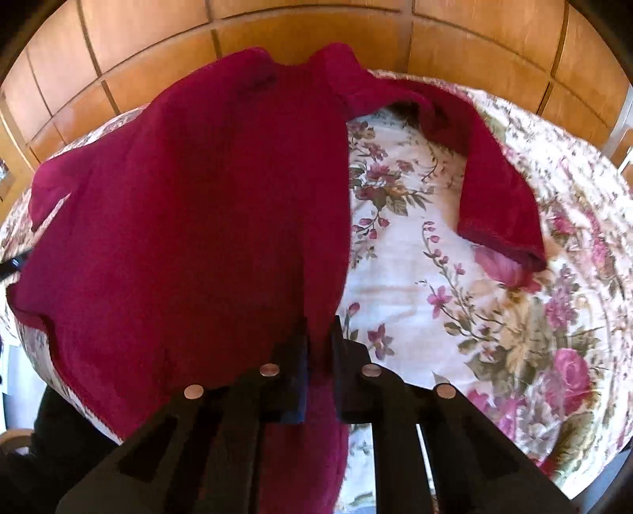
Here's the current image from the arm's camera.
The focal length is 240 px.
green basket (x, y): can't see any green basket
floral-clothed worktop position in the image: (x=495, y=336)
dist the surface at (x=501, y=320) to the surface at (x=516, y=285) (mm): 34
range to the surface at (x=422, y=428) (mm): 65
